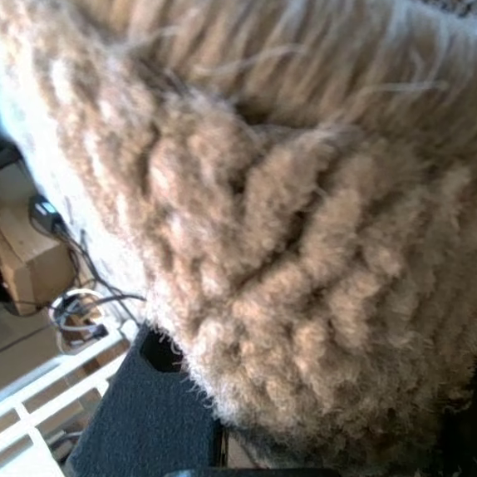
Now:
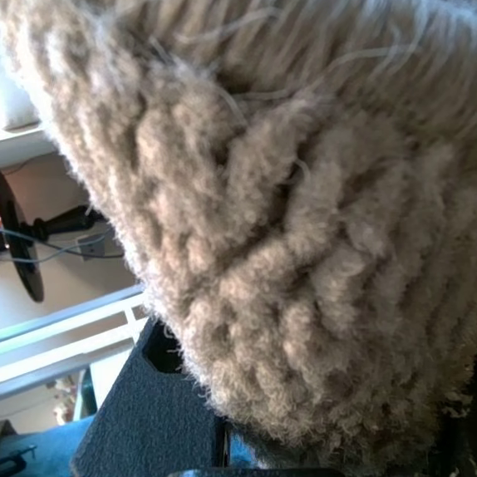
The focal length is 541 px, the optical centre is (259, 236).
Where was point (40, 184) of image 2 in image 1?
out of view
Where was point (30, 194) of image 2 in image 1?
out of view
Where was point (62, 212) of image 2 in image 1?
out of view
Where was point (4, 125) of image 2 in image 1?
out of view
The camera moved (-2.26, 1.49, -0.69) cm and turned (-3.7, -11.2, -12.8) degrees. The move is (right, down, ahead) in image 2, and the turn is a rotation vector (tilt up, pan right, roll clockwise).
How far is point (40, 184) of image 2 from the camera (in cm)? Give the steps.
Same point in image 1: out of view, so can't triangulate
Depth ≈ 105.2 cm
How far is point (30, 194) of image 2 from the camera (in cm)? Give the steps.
Same point in image 1: out of view, so can't triangulate
Depth ≈ 105.2 cm
